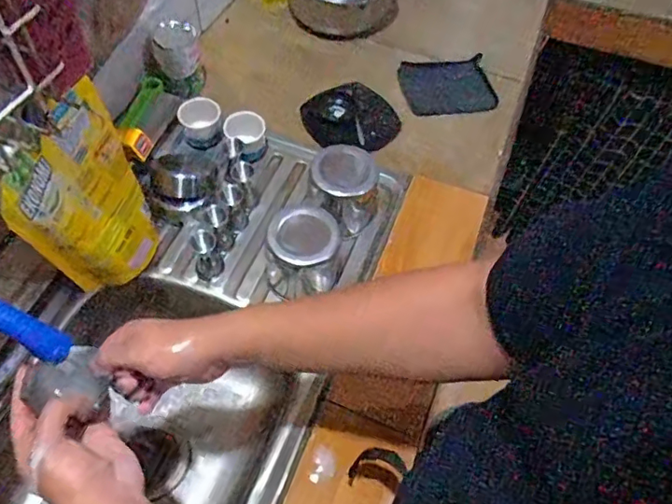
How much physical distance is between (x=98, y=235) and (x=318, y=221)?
277 millimetres

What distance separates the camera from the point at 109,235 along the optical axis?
2.193 feet

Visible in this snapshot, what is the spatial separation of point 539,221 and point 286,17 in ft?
2.355

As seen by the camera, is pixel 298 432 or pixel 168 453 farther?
pixel 168 453

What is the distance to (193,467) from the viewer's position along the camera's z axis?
72.1 centimetres

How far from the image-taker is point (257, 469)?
2.423ft

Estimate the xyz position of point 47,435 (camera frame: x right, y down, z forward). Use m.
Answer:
(-0.224, 0.142, 0.401)

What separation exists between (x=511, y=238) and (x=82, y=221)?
51.2 centimetres

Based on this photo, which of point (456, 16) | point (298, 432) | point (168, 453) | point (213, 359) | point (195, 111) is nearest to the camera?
point (213, 359)

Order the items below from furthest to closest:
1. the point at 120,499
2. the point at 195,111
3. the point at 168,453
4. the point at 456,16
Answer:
the point at 456,16
the point at 195,111
the point at 168,453
the point at 120,499

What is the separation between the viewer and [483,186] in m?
0.865

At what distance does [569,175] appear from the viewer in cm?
57.3

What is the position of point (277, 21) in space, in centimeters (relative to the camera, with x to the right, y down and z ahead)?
(-11.1, -43.7, 101.0)

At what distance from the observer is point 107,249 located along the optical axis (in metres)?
0.669

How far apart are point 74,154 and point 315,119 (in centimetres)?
41.8

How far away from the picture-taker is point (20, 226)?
1.865 feet

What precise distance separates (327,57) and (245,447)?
0.714m

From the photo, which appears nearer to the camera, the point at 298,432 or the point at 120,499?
the point at 120,499

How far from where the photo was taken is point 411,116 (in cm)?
93.4

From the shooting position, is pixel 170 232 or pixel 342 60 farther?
pixel 342 60

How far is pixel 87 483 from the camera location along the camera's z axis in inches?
15.41

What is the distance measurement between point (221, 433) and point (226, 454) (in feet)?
0.093

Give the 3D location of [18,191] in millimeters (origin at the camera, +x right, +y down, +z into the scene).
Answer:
(-342, -65, 555)
